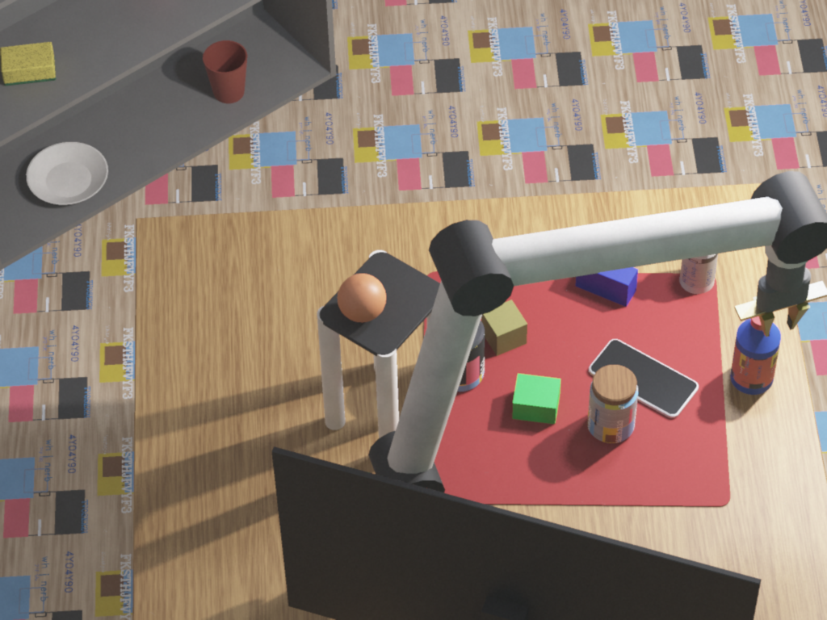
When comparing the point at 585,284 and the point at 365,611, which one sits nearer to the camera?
the point at 365,611

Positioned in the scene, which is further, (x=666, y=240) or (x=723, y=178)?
(x=723, y=178)

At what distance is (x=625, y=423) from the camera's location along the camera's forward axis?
3.594 meters

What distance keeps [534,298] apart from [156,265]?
584 millimetres

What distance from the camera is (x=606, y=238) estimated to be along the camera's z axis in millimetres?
3090

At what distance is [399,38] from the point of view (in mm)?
5034

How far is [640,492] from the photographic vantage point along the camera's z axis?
3.583 metres

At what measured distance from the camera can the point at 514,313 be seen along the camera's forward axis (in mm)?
3714

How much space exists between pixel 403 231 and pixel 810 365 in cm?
101.4

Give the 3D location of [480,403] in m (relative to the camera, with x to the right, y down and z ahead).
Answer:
(0.099, 0.137, 3.679)

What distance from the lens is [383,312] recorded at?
3.450 meters

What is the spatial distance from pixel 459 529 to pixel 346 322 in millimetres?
477

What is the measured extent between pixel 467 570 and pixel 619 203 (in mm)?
948

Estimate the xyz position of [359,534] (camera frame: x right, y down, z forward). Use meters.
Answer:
(-0.068, 0.284, 3.153)

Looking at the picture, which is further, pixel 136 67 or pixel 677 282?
pixel 136 67

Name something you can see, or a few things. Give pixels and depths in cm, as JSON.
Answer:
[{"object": "jar", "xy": [612, 404], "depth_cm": 355.2}, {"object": "ball", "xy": [361, 298], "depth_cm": 339.0}]

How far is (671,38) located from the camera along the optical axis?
5.023 metres

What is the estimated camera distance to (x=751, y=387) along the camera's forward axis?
12.038 ft
